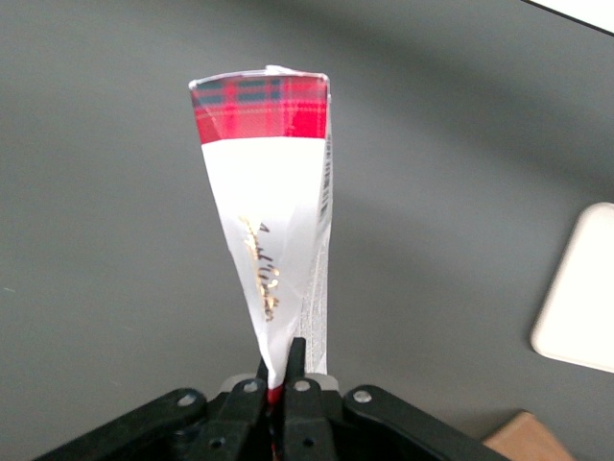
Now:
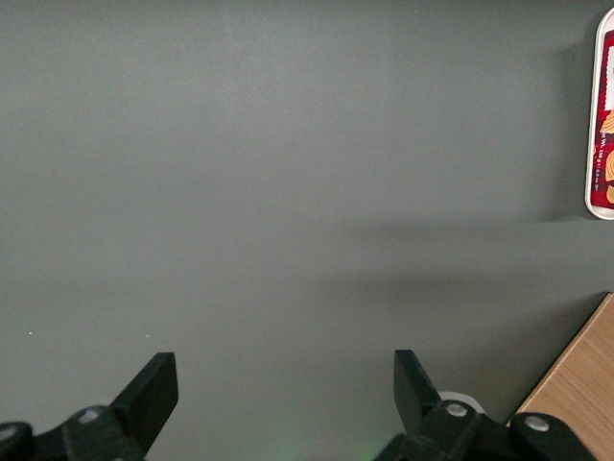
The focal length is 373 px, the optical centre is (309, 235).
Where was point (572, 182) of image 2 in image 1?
[523, 319]
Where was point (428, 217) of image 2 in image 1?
[407, 308]
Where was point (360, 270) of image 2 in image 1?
[337, 332]
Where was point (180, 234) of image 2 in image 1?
[192, 250]
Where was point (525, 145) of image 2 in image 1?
[500, 279]
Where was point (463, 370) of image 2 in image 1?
hidden
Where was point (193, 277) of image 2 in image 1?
[188, 290]
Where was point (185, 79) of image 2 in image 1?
hidden
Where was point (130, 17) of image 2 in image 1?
[222, 57]
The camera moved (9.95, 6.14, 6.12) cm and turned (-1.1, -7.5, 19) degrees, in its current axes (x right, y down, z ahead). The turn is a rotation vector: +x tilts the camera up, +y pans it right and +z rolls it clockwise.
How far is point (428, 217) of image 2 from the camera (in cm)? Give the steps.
In image 1: (407, 308)
Lens distortion: small
Corrected for the turn = (407, 308) rotated by (1.1, 7.5, -19) degrees = (479, 258)
Parallax in x = 479 - 428 = 51 px
Pixels from centre = 479 - 309 = 170 px
Depth = (focal length · move right - pixels from centre · move ahead) / parallax = (373 · 9.95 - 170 · 6.12) / 51 = (3711.35 - 1040.4) / 51 = 2670.95 / 51 = 52.4 cm
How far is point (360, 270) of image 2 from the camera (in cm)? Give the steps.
In image 1: (337, 332)
Lens distortion: small
Corrected for the turn = (337, 332) rotated by (1.1, 7.5, -19) degrees = (416, 304)
Parallax in x = 416 - 360 = 56 px
Pixels from centre = 416 - 309 = 107 px
Depth = (focal length · move right - pixels from centre · move ahead) / parallax = (373 · 9.95 - 107 · 6.12) / 56 = (3711.35 - 654.84) / 56 = 3056.51 / 56 = 54.6 cm
